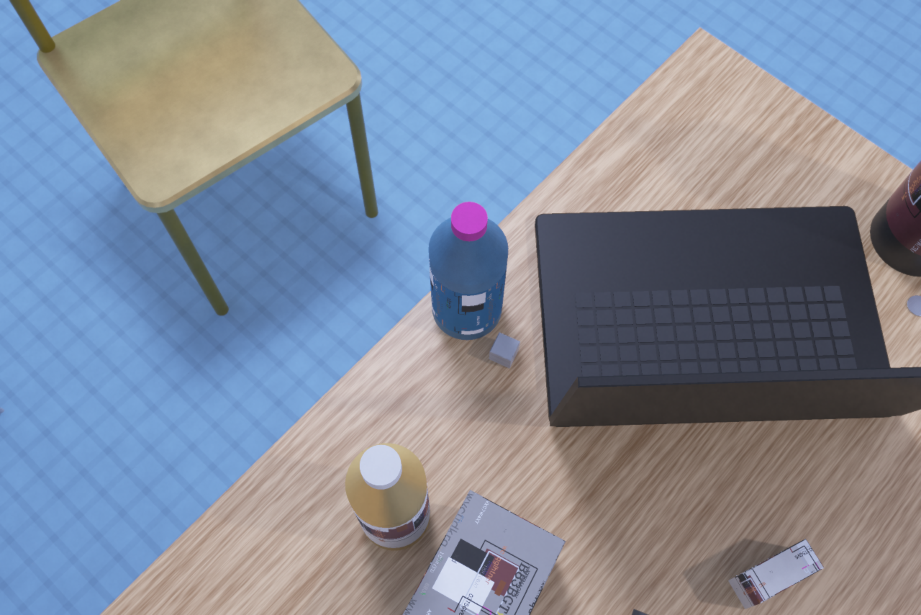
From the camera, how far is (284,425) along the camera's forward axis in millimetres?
1838

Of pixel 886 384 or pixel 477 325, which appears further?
pixel 477 325

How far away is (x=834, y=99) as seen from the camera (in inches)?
84.85

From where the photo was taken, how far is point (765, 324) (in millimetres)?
910

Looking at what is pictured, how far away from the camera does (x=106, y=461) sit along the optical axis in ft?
5.93

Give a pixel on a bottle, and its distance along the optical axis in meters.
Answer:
[389,495], 0.698 meters

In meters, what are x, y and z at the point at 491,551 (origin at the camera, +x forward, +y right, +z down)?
(0.752, 0.025, 0.197)

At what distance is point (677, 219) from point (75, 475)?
1.34 meters

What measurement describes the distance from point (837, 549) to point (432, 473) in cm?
37.0

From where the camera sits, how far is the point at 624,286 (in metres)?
0.93

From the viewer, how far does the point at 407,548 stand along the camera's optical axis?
0.84 meters

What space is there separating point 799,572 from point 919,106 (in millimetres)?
1711

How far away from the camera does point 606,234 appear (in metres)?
0.95

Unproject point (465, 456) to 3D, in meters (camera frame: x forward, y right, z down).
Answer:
(0.870, 0.004, 0.138)

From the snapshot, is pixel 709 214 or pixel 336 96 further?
pixel 336 96

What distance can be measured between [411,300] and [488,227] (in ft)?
3.83

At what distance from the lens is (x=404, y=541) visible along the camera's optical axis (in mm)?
799

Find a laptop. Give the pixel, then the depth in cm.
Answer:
(712,318), 91.3 cm

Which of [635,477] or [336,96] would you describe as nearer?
[635,477]
